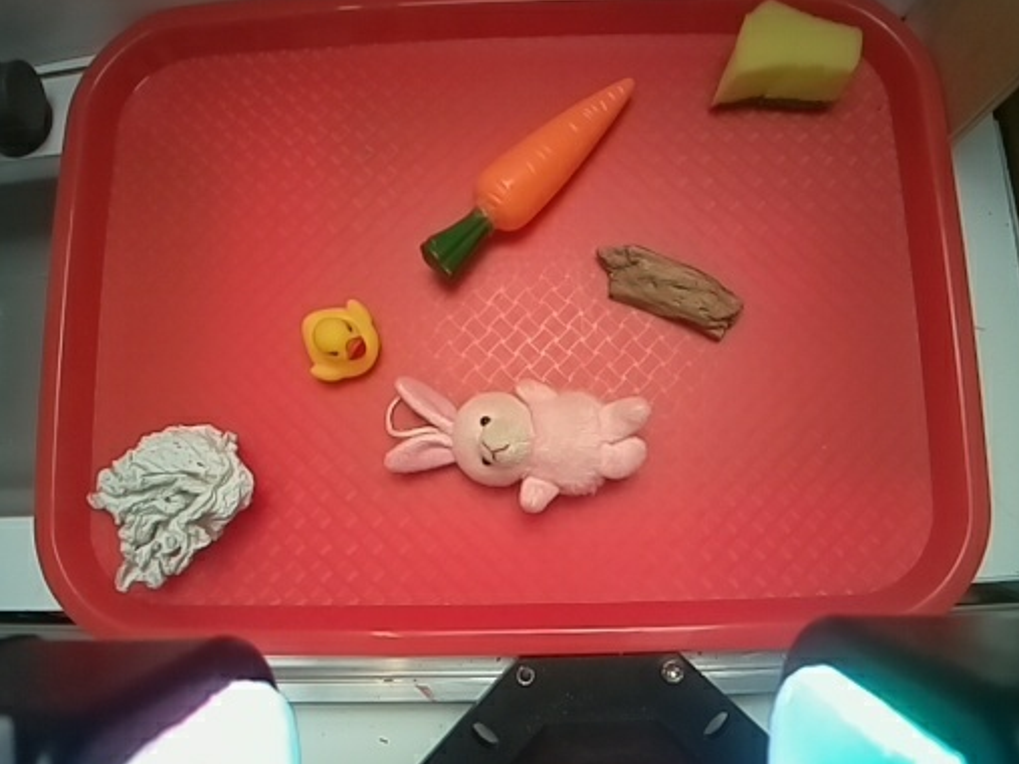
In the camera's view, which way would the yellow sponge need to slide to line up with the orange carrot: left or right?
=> left
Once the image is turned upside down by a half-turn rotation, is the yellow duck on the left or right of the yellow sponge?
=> right
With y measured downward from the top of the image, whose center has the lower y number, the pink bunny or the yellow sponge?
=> the yellow sponge
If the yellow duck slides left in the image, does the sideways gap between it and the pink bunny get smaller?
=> no
